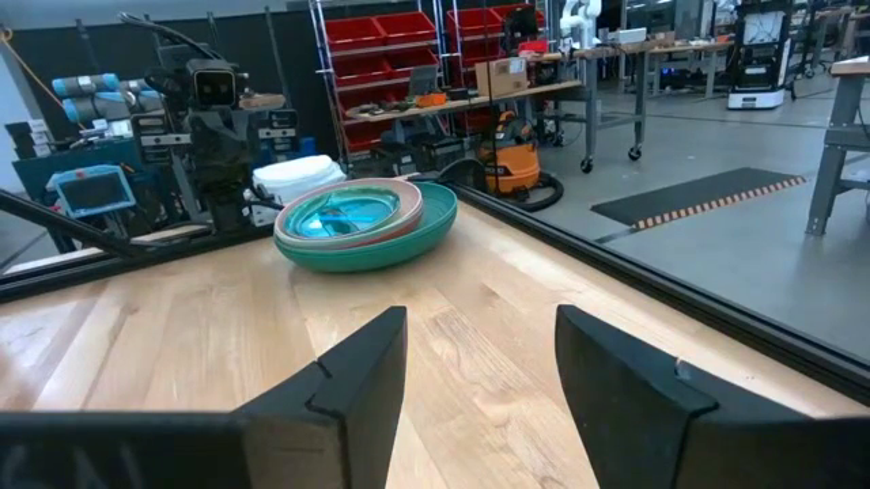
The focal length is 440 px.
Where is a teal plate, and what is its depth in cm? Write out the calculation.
Pixel: (348, 211)
Opposite edges: (286, 222), (398, 203)
Apparent size = √((398 - 286)² + (222 - 203)²) = 114 px
Actual size ≈ 15.0 cm
Depth = focal length · actual size / apparent size = 440 · 15.0 / 114 = 57.9 cm
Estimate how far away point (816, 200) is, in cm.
223.1
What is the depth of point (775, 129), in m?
4.20
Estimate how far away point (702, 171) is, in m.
3.39
